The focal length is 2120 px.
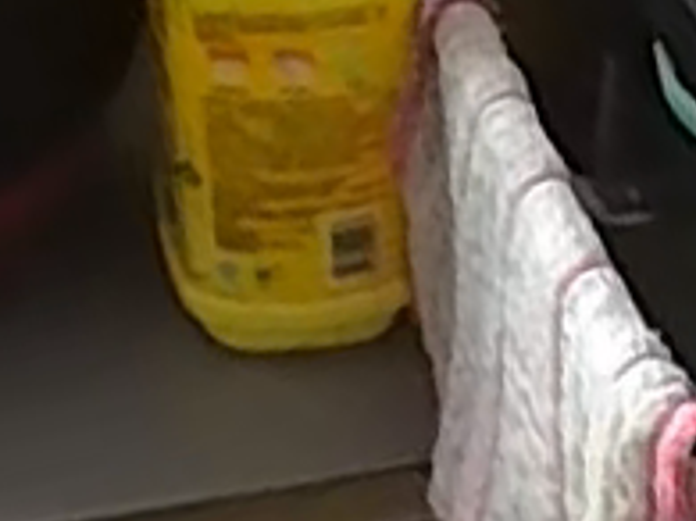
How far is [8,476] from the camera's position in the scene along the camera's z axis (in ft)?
2.432

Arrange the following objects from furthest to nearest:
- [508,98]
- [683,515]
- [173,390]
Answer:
[173,390], [508,98], [683,515]

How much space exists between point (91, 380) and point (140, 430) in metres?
0.025

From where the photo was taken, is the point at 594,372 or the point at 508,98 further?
the point at 508,98

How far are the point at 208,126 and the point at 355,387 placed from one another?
0.122m

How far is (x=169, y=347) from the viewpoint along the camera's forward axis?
74.8 cm

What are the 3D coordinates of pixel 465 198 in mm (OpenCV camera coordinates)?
(35, -19, 627)

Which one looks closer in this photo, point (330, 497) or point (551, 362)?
point (551, 362)

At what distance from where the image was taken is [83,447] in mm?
748

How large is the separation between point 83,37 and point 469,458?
0.192 m

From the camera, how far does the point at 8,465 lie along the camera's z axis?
0.741 meters

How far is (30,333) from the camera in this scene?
2.409 feet

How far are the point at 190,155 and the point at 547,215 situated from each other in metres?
0.160

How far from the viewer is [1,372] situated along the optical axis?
0.736m

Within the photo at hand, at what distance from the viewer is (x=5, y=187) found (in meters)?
0.696

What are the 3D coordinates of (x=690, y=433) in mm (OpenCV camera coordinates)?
(82, 41, 506)

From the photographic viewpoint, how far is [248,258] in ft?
2.343

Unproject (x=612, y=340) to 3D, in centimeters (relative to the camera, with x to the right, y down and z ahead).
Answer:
(6.7, 2.0, 53.8)

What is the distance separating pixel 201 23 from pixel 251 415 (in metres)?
0.166

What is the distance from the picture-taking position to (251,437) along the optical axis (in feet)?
2.479

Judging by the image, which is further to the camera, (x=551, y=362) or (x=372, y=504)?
(x=372, y=504)

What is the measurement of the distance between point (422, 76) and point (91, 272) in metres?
0.144

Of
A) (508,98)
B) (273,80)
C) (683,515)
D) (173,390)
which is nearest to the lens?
(683,515)
